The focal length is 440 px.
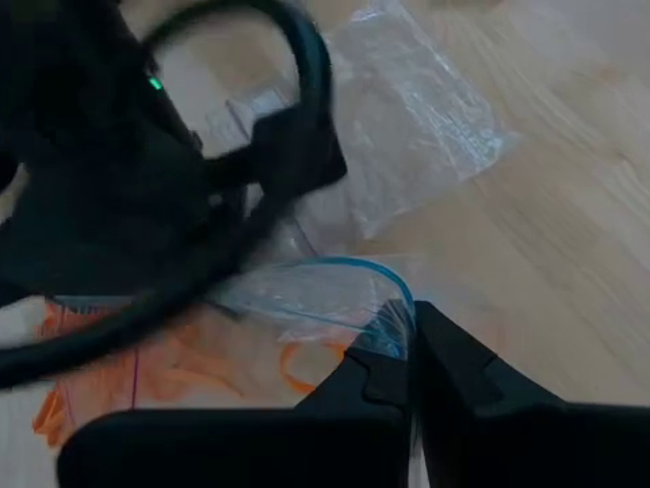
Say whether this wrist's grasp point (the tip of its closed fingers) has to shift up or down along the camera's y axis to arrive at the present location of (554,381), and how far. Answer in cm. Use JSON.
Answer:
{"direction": "down", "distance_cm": 5.4}

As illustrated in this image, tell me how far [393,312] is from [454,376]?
29mm

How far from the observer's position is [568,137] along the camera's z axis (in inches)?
10.27

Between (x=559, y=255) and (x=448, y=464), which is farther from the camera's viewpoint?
(x=559, y=255)

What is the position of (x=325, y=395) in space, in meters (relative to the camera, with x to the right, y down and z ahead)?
(0.000, 0.021, 0.062)

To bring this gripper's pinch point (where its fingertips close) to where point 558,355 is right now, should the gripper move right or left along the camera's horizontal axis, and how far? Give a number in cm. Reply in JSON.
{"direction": "right", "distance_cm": 10.6}

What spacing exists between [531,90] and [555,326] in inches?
6.10

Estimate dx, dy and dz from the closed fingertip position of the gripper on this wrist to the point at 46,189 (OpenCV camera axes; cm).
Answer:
(-12.2, -3.9, 6.1)

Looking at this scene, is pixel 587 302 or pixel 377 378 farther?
pixel 587 302

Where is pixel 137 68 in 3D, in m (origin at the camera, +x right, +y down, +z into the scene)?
(-0.078, -0.073, 0.188)

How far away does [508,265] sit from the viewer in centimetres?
24.7

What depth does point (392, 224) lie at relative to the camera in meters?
0.276

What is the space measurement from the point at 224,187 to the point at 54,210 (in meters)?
0.072

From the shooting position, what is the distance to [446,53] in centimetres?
30.6

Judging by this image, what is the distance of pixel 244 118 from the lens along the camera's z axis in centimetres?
33.7

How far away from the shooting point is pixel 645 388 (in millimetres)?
208

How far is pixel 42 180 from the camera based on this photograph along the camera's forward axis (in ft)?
0.563

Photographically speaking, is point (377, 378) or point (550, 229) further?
point (550, 229)

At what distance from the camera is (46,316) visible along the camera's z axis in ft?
1.079

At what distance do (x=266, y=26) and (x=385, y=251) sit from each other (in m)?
0.222

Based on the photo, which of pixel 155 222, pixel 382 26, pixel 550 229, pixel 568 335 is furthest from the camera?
pixel 382 26

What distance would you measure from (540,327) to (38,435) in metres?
0.324

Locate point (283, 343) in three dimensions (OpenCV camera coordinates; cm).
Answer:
(-2.5, 6.1, 27.1)

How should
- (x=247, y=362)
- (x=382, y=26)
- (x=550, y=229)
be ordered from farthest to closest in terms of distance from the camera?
(x=382, y=26) > (x=247, y=362) > (x=550, y=229)

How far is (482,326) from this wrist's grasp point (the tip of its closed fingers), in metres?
0.153

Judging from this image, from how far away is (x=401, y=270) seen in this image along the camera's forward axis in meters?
0.265

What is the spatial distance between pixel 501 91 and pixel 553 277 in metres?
0.130
